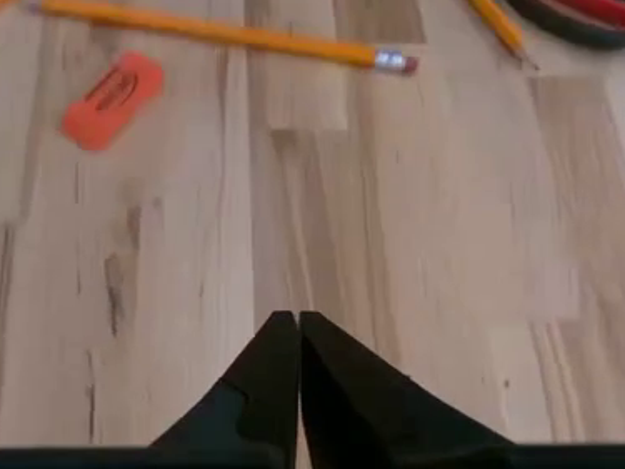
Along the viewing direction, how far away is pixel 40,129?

The depth is 8.5 inches.

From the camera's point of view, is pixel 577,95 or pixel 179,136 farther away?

Pixel 577,95 is farther.

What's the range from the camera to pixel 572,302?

8.7 inches.

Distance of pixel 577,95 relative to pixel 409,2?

About 3.6 inches.

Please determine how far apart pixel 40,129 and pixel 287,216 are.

Just about 4.3 inches.

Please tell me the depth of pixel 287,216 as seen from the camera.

8.6 inches.

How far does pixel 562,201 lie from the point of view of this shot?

I'd estimate 9.4 inches.

